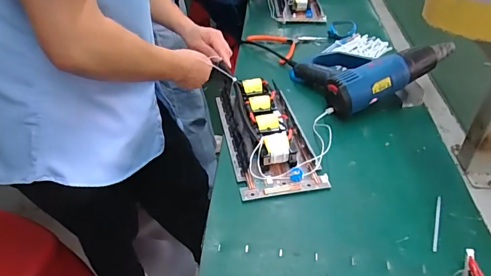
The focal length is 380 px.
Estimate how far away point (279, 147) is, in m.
0.642
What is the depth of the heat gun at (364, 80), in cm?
79.7
